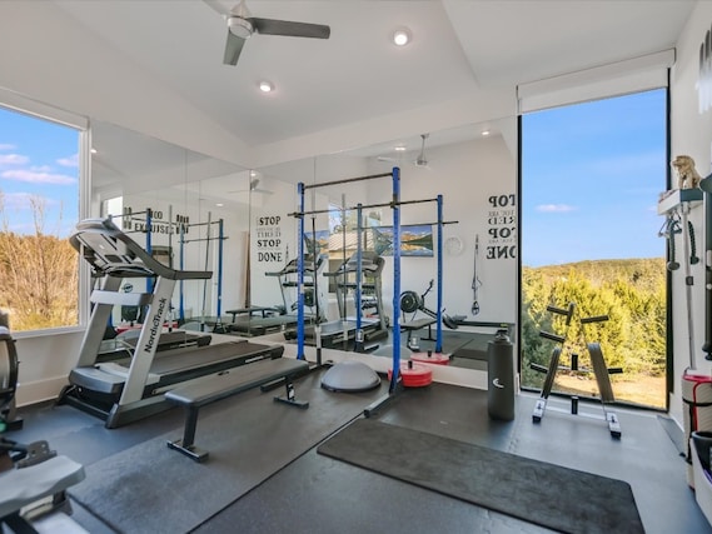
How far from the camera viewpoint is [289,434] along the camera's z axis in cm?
283

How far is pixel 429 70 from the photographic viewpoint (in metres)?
3.97

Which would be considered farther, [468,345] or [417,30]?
[468,345]

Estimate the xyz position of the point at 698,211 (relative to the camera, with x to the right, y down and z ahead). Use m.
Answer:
(2.41, -0.39, 2.51)

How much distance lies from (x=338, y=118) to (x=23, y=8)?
10.9 feet

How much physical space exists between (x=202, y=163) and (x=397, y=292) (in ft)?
12.3

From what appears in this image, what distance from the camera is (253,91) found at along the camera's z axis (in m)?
4.77

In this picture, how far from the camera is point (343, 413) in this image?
3228mm

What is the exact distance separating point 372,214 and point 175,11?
126 inches

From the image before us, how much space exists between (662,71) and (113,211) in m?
5.97

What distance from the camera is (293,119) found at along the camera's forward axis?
5.21 metres

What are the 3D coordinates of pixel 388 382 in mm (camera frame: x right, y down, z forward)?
(372, 1313, 4121)

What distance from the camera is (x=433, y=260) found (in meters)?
4.97

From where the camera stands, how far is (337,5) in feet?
11.3

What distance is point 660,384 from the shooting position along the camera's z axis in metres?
3.32

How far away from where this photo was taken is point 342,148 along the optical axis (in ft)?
16.9

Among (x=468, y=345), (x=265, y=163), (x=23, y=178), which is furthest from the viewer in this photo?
(x=265, y=163)

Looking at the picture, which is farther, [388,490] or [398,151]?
[398,151]

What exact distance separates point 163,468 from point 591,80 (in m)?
4.82

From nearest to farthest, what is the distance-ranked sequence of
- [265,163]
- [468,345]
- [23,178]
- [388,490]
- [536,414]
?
[388,490], [536,414], [23,178], [468,345], [265,163]

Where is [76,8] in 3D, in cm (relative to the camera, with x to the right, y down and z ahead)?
(-285, -264, 373)

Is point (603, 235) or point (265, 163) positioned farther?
point (265, 163)

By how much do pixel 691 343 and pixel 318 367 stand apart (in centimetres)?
364
